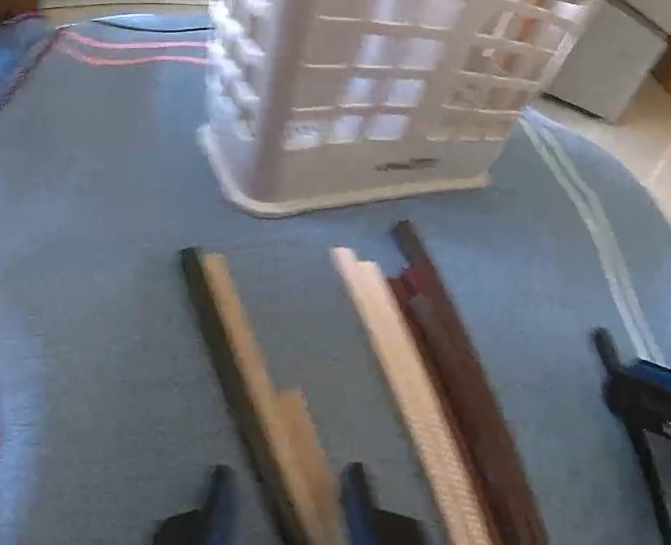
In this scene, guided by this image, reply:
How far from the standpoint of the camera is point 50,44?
7.27 inches

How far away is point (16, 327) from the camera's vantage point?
11.8 cm

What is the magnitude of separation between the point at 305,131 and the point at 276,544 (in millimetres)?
129

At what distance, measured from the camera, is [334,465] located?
4.99 inches

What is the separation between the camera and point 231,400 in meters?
0.130

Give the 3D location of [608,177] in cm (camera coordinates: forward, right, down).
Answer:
(27.5, 17.8, -6.9)

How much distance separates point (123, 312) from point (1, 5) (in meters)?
0.146

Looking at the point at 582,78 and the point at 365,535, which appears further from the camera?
the point at 582,78

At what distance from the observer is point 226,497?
10.3 cm

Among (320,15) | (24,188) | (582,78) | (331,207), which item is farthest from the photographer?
(582,78)

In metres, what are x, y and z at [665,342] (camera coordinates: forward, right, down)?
(0.203, 0.171, 0.027)

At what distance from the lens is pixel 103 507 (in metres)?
0.100

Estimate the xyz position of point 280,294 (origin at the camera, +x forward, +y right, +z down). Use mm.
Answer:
(159, -18, 7)

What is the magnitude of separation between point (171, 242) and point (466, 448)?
0.119 m

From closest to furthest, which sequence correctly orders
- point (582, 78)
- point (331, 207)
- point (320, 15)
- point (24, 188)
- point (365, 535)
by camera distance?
point (365, 535) < point (320, 15) < point (24, 188) < point (331, 207) < point (582, 78)

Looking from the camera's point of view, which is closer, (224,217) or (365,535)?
(365,535)

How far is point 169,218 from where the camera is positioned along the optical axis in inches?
6.47

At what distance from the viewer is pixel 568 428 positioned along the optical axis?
15.7 centimetres

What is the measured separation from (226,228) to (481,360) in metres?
0.102

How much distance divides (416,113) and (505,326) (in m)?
0.087

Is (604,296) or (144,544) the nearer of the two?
(144,544)

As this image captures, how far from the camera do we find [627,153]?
5.305ft

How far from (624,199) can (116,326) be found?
0.947 ft
